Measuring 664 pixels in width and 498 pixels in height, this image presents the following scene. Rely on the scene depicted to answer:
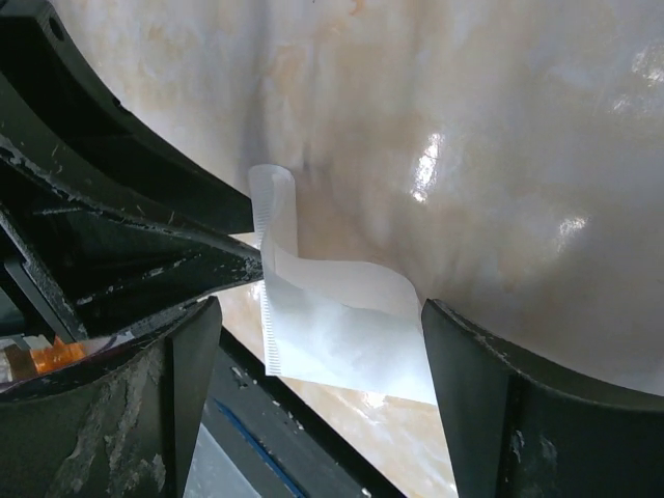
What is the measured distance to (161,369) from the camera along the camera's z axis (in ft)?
0.307

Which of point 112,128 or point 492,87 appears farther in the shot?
point 112,128

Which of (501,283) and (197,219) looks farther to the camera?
(197,219)

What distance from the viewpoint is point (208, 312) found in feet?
0.427

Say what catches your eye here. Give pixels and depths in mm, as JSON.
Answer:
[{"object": "filter", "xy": [342, 327], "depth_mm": 175}]

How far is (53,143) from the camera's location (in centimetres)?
11.6

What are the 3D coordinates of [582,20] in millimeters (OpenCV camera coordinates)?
(58, -54, 94)

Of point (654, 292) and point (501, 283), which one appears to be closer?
point (654, 292)

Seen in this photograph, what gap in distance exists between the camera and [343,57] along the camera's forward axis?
0.144 m

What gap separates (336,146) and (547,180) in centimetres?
7.9

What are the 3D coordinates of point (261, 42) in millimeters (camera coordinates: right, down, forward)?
(-30, -89, 172)

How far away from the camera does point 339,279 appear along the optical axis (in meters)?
0.174

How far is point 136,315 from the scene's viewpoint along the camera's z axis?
16.7 cm

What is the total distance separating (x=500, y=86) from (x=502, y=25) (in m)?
0.015

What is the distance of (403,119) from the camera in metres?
0.135

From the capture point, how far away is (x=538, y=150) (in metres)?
0.109

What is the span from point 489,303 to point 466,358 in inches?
1.40

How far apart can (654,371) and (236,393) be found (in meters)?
0.264
